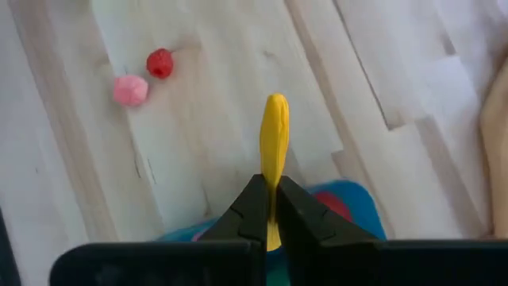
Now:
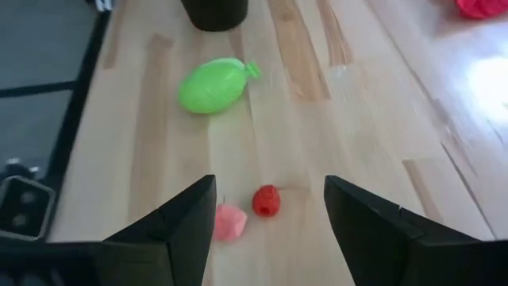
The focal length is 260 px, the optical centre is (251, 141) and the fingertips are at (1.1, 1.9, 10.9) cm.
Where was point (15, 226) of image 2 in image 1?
out of view
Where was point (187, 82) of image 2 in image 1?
out of view
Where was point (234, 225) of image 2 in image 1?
[134, 91]
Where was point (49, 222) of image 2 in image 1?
out of view
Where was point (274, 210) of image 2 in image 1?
[166, 70]
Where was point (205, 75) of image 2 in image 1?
out of view
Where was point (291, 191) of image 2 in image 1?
[184, 51]
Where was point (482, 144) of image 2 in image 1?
out of view
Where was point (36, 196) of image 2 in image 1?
out of view
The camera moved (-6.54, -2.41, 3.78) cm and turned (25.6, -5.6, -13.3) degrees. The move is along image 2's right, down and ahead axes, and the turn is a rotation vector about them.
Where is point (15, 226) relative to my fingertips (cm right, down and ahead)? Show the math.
In image 1: out of view, so can't triangulate
Depth by eye ≈ 19.0 cm
Right of the camera ≈ -17.5 cm
Down from the camera ≈ 6.2 cm
From the fingertips = (right, down, depth) - fingertips = (-17.5, 6.2, 19.0) - (1.1, 1.9, 10.9) = (-18.6, 4.3, 8.1) cm
Between the fingers? no
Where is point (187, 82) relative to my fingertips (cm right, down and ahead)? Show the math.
In image 1: out of view, so can't triangulate
Depth by eye ≈ 24.9 cm
Right of the camera = (x - centre x) * depth / focal length = (187 - 251) * 24.9 / 260 = -6.1 cm
Down from the camera = (y - centre y) * depth / focal length = (82 - 141) * 24.9 / 260 = -5.7 cm
From the fingertips = (right, down, depth) - fingertips = (-6.1, -5.7, 24.9) - (1.1, 1.9, 10.9) = (-7.2, -7.6, 14.0) cm
Between the fingers? no
